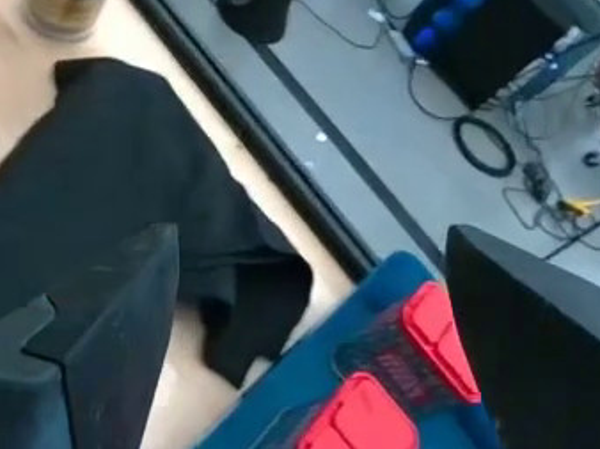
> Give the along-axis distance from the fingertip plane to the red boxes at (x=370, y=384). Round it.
6 inches.
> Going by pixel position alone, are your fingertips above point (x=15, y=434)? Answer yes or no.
Yes.
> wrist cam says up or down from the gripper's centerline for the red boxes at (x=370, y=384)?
Down.
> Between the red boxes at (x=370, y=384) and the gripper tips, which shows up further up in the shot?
The gripper tips.
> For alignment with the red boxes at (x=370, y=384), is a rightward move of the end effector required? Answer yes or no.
Yes.
